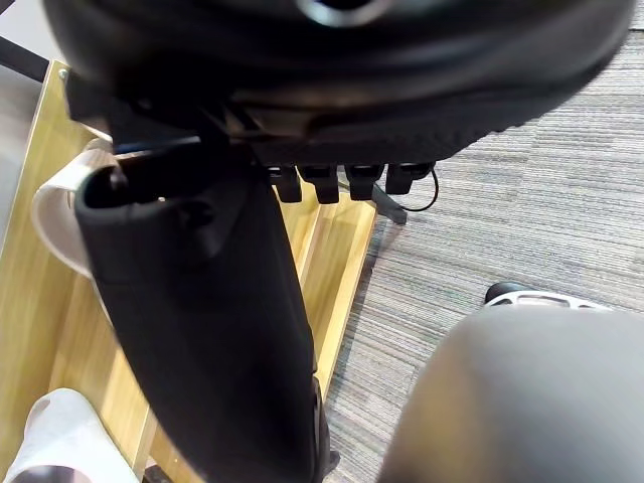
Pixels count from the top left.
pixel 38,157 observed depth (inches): 13
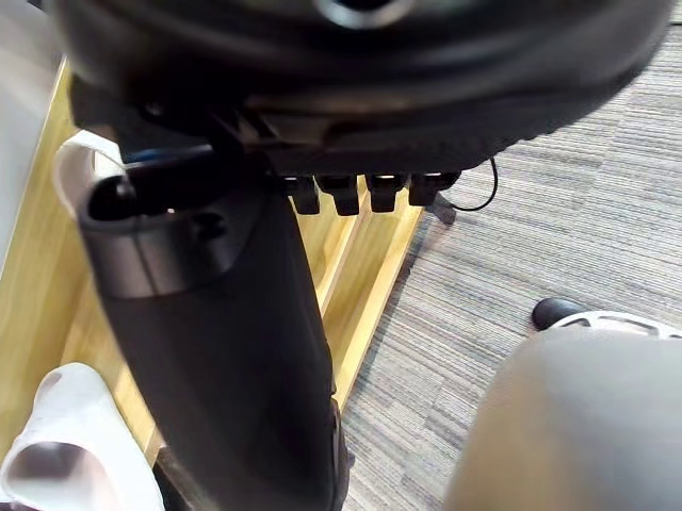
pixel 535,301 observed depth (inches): 21
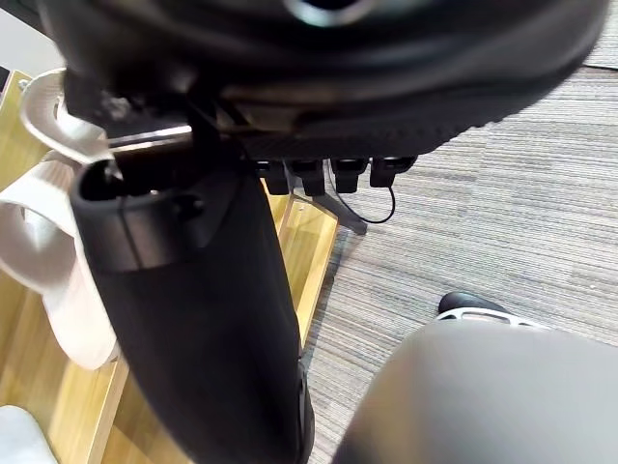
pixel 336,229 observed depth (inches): 23
